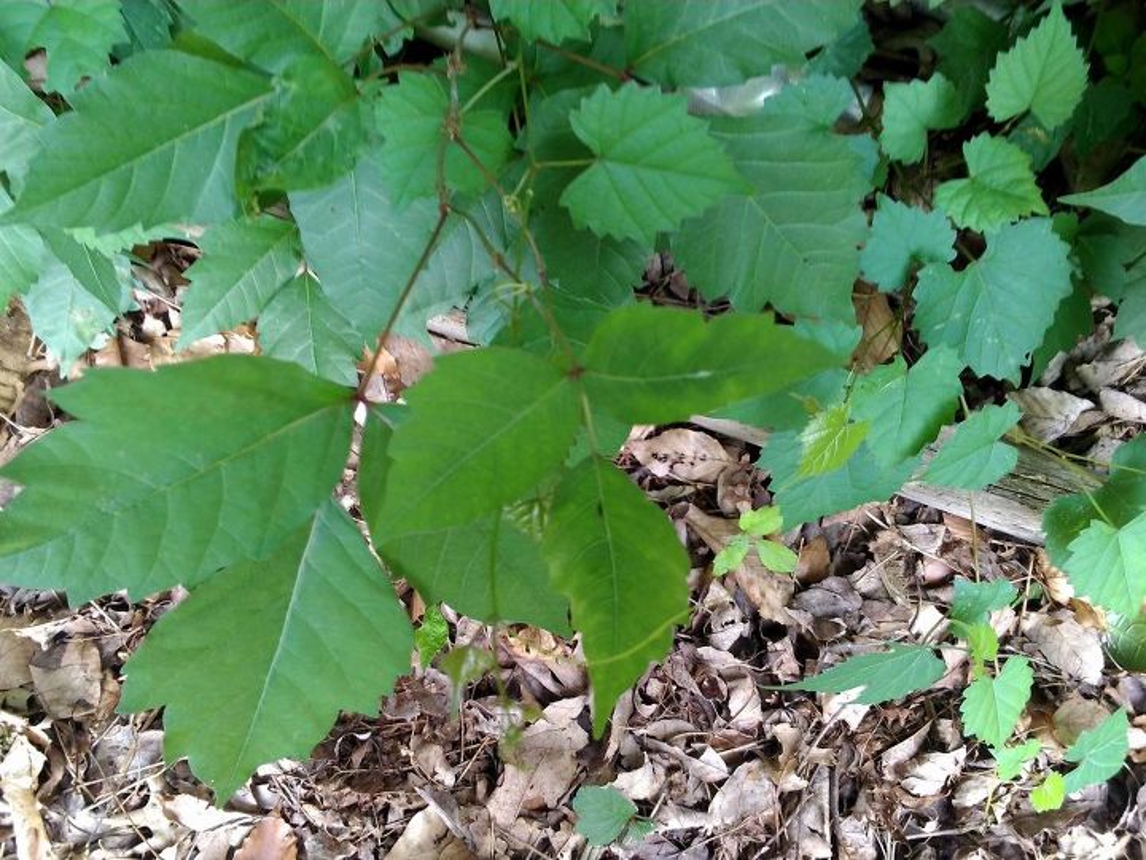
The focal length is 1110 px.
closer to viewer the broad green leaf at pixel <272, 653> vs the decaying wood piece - the broad green leaf
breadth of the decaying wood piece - 5.5 cm
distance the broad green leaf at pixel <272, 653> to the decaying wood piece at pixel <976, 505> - 47.3 cm
